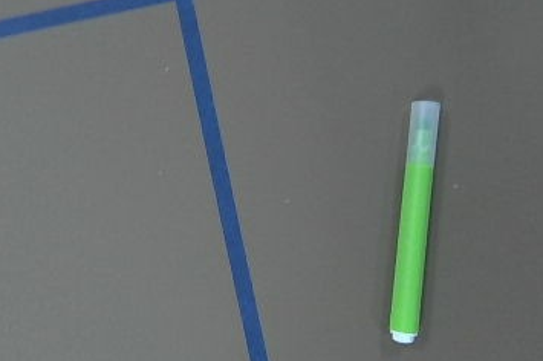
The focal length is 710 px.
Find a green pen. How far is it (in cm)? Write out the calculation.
Pixel: (422, 129)
Edge pixels: (402, 343), (425, 101)
Size in pixels = sqrt((425 - 402)^2 + (343 - 101)^2) = 243 px
Physical size: about 13.5 cm
Distance = focal length * physical size / size in pixels = 710 * 13.5 / 243 = 39.4 cm
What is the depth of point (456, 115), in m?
0.407
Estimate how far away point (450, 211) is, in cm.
40.6
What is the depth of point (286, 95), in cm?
40.7
